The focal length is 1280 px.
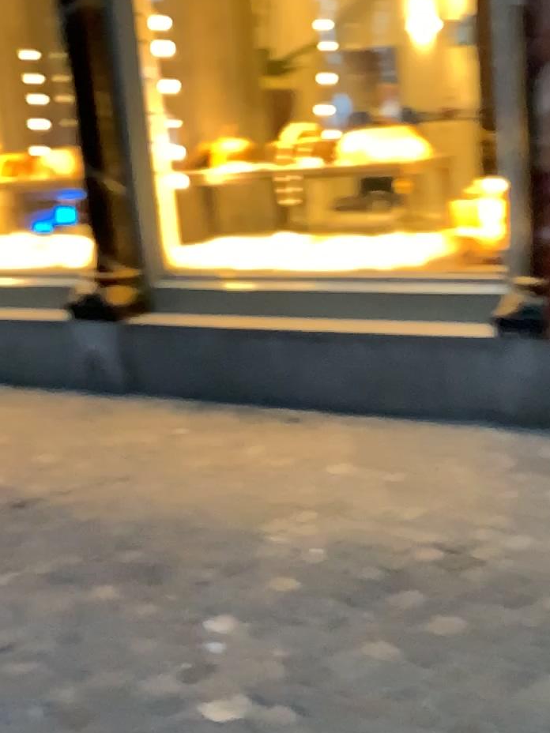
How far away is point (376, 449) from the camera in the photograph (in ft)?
14.3

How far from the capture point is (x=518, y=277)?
435cm

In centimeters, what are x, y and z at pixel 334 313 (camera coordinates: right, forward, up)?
(23, 488, 20)

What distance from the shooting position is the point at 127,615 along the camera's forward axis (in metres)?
3.22

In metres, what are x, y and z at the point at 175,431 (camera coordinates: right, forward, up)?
(-0.37, 4.80, -0.24)

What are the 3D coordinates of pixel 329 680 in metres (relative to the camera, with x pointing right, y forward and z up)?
(0.12, 2.74, -0.68)

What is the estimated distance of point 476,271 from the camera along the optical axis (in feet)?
15.3

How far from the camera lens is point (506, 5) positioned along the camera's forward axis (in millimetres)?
4136

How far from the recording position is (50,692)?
9.37 ft

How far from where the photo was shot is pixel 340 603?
10.2 feet

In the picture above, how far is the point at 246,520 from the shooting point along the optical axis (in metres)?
3.78

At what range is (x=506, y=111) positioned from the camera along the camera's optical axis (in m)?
4.23
